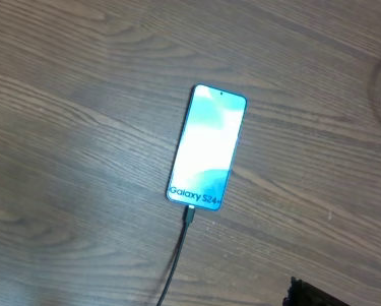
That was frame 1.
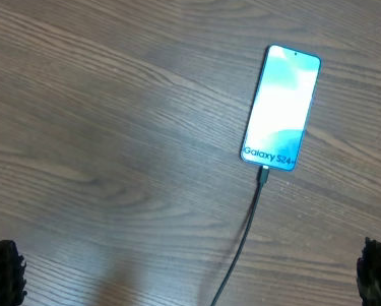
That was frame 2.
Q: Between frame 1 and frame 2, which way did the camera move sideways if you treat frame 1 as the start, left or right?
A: left
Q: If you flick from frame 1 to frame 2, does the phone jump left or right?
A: right
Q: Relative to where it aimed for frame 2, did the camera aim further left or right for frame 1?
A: right
